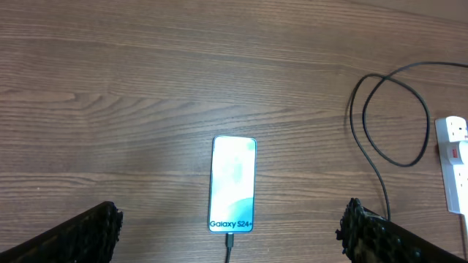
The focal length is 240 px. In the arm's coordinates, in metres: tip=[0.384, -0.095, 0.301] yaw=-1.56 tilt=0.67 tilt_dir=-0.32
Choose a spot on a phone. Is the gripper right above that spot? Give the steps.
Phone: at (235, 149)
Where the gripper would land: (186, 182)
Offset right in the picture: about 0.081 m
Offset up in the picture: about 0.056 m
Picture right, in the arm's axes = (cos(yaw), sin(yaw)) = (cos(-1.56), sin(-1.56)) = (0.011, -1.000)
Picture up, in the arm's axes = (-sin(yaw), cos(yaw)) = (1.000, 0.011)
Move = offset right * picture right + offset up * picture up = 0.081 * (0.011, -1.000) + 0.056 * (1.000, 0.011) = (0.057, -0.080) m
New position = tip + move = (0.384, -0.095) + (0.057, -0.080) = (0.441, -0.175) m
Distance to move = sqrt(0.057^2 + (-0.080)^2) = 0.098 m
Lined up (within 0.02 m)? 0.098 >= 0.02, so no
